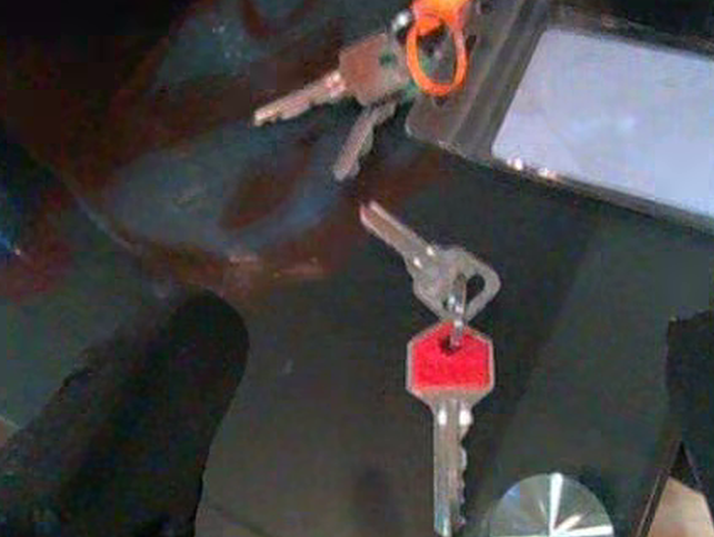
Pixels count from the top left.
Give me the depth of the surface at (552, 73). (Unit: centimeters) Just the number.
20.6
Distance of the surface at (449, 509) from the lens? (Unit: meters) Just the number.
0.163
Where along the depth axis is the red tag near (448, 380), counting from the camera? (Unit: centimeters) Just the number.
17.1
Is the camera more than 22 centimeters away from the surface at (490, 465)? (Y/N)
N
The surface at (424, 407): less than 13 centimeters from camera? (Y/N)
N
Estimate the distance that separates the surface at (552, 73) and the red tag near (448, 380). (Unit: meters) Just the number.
0.101
